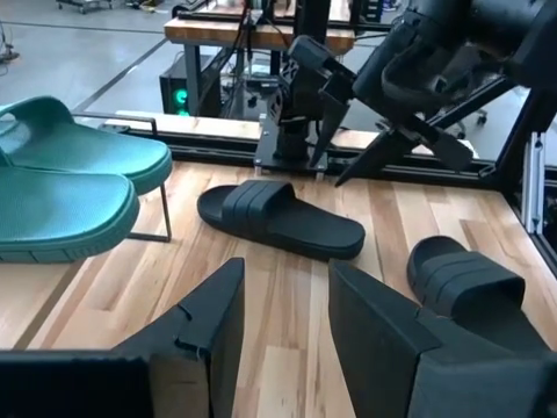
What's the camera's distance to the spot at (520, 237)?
Around 580mm.
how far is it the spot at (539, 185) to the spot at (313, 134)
Around 366mm.
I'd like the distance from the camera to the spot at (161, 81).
Around 2087mm.
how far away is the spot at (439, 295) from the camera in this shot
Around 429mm.
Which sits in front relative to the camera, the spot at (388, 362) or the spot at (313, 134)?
The spot at (388, 362).
